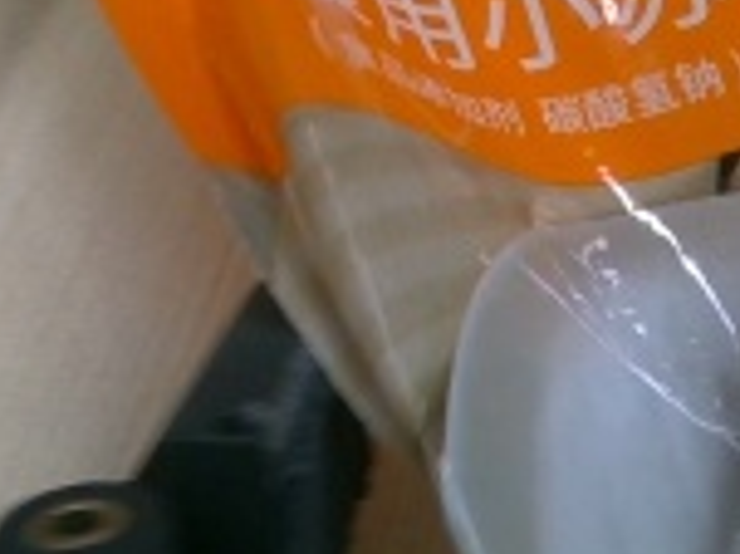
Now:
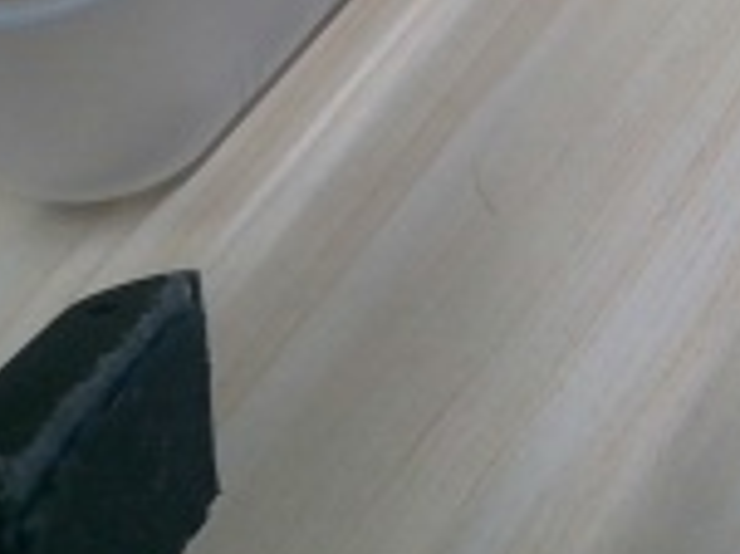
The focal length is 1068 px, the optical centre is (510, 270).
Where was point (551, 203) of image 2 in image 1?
out of view
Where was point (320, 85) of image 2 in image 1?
out of view
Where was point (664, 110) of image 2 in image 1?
out of view
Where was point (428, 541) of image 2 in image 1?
out of view
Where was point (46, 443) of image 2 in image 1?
on the gripper
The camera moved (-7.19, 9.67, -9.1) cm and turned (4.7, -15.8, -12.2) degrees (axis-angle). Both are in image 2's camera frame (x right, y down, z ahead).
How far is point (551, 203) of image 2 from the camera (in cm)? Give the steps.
Match in image 1: out of view, so can't triangulate
Depth by eye ≈ 17.4 cm
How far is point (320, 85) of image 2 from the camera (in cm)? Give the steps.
Match in image 1: out of view, so can't triangulate
Depth by eye ≈ 18.3 cm
